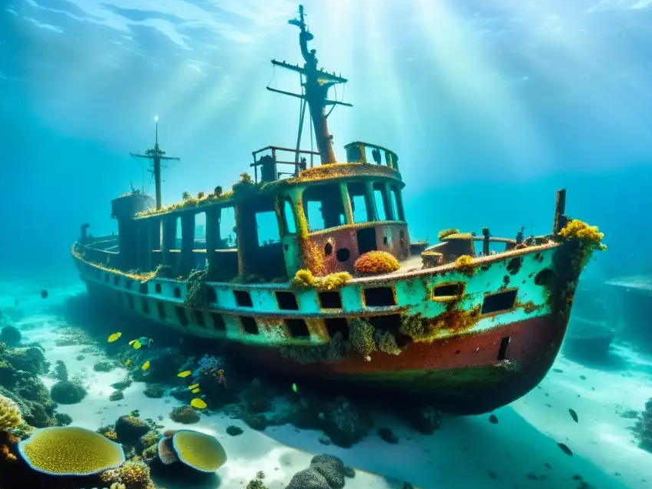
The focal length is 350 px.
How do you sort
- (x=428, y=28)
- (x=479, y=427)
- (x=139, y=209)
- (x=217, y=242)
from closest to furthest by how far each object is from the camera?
(x=479, y=427) → (x=217, y=242) → (x=139, y=209) → (x=428, y=28)

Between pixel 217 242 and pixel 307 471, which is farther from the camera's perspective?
pixel 217 242

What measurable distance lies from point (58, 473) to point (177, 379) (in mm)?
8541

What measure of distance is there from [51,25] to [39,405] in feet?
155

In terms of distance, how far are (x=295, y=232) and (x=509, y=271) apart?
6010 millimetres

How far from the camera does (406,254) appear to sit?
13.5 m

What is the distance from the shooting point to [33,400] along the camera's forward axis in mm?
10648

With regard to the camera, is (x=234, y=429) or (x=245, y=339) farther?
(x=245, y=339)

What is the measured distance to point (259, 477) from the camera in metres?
7.95

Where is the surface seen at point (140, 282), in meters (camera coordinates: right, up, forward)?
(-8.38, -1.71, 15.80)

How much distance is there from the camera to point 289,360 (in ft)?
36.7

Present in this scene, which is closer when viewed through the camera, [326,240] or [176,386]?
[326,240]

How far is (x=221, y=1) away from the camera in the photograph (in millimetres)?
38163

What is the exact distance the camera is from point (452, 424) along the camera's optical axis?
1136 cm

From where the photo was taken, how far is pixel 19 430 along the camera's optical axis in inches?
240

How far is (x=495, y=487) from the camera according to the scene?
30.6 feet

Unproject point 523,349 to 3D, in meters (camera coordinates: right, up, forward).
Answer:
(5.63, -2.97, 9.70)

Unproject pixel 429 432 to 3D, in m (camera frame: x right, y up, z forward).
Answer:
(3.20, -5.80, 10.58)

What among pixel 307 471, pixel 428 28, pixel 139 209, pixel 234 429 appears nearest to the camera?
pixel 307 471

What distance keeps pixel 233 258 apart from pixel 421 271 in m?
8.00

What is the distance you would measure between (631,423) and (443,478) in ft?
42.1

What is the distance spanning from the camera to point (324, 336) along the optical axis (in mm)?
10123

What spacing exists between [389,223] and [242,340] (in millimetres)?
6640
